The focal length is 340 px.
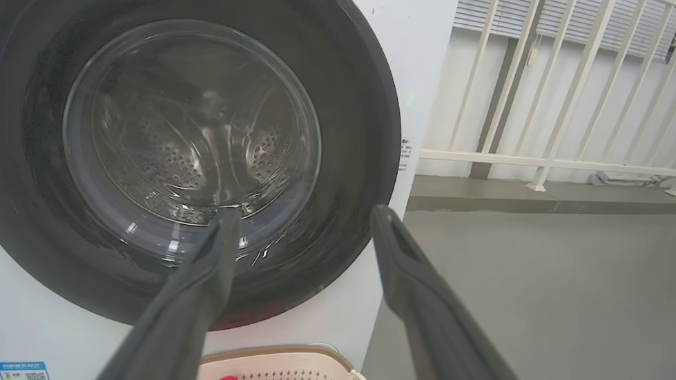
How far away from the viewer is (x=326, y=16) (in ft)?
1.194

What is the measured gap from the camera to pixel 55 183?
365 mm

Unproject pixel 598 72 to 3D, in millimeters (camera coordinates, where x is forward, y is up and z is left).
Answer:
(1564, 528, -1160)

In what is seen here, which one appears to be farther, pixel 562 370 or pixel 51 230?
pixel 562 370

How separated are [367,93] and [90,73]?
0.322 metres

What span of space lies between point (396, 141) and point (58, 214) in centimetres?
42.9

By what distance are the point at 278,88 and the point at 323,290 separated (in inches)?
12.33

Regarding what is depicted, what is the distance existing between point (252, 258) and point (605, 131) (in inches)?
74.95

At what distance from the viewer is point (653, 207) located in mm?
1873

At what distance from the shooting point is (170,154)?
0.442m

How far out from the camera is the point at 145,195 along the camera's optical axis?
44.1 centimetres

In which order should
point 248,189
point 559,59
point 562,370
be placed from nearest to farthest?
point 248,189 → point 562,370 → point 559,59

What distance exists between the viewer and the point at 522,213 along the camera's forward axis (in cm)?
173.4

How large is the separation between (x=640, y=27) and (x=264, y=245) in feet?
6.307

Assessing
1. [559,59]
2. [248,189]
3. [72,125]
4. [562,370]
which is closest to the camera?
[72,125]

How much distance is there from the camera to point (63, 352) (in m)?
0.440

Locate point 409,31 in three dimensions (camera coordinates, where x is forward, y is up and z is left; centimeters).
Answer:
(40.4, 18.8, -8.4)

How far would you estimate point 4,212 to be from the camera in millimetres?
326

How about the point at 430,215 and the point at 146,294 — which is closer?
the point at 146,294

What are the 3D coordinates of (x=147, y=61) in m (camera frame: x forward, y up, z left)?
(0.372, 0.153, 0.224)

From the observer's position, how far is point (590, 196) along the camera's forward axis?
1.744 m

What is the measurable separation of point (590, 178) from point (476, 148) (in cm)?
72.5

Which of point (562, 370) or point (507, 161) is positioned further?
point (507, 161)
